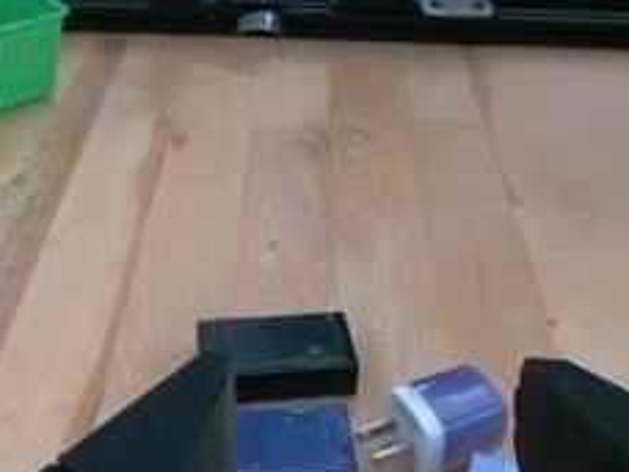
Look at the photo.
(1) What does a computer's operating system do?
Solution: It manages the computer's hardware and lets other programs run on it.
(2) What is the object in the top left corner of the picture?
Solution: It is a green plastic container, only partly in view.
(3) How much distance lies between the black rectangle at (277,351) and the spot at pixel (426,136), point to point? Use cm.
Solution: 22.4 cm.
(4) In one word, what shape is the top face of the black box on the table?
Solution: Rectangular
(5) distance from camera to the spot at pixel (266,385)? Use cm.
Solution: 34.2 cm.
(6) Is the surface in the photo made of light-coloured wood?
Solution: Yes, it is.
(7) Is the spot at pixel (354,89) farther from the camera than the spot at pixel (28,346), or is it the other way around?
Solution: The spot at pixel (354,89).
(8) Between the black rectangle at (277,351) and the spot at pixel (423,155), which is at greater depth?
Solution: The spot at pixel (423,155).
